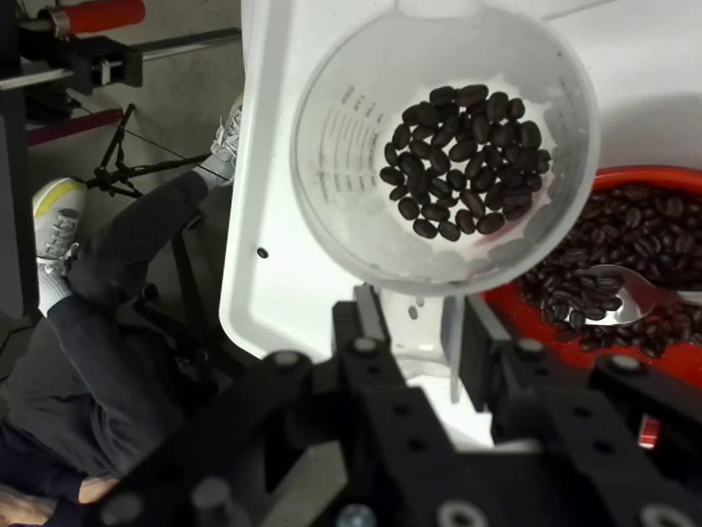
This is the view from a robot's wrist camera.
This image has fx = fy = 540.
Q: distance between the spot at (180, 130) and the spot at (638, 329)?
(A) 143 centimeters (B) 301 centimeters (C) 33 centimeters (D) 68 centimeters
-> (A) 143 centimeters
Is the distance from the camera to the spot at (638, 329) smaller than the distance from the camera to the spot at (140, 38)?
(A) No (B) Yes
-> (B) Yes
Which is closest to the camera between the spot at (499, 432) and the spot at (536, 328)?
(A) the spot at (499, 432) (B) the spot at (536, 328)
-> (A) the spot at (499, 432)
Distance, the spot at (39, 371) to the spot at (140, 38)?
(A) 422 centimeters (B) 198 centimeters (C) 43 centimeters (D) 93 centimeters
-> (D) 93 centimeters
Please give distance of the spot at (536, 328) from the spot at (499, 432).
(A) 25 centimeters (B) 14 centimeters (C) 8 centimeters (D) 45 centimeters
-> (A) 25 centimeters
